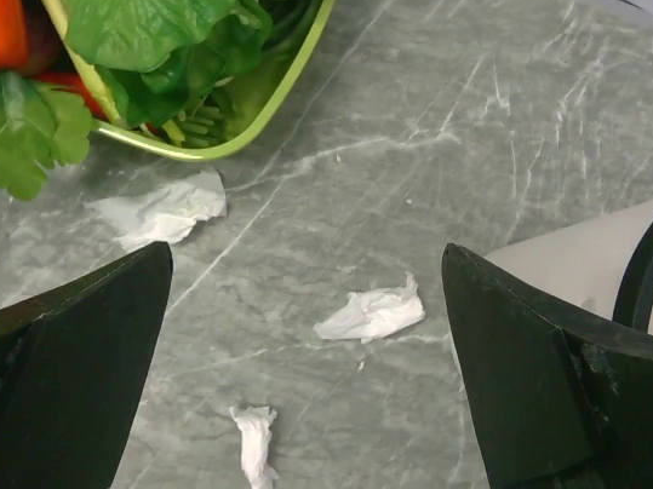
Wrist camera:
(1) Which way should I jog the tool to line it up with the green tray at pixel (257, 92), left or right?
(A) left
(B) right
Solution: (A) left
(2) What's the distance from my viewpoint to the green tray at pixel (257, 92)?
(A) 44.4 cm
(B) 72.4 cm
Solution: (A) 44.4 cm
